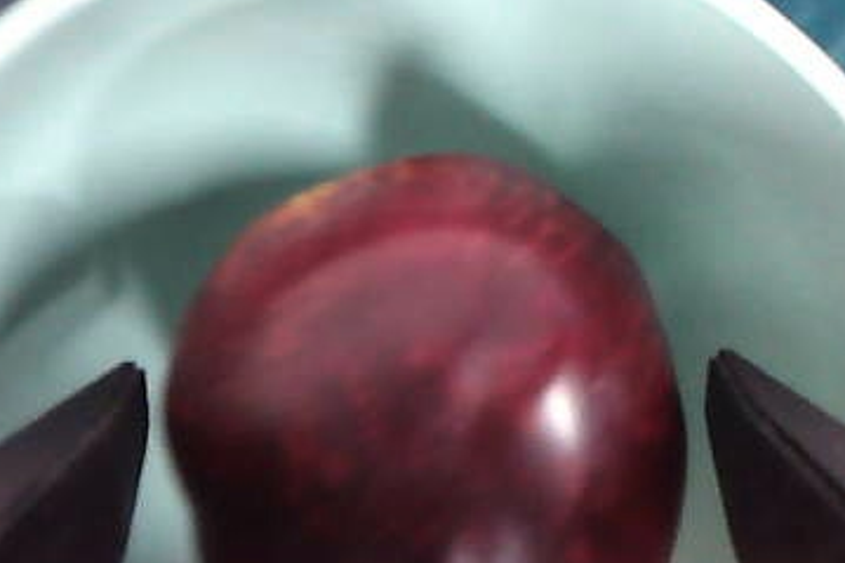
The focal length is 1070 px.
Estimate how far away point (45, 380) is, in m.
0.14
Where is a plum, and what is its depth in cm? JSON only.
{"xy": [429, 420], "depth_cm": 9.8}
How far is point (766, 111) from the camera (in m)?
0.12
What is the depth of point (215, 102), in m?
0.14
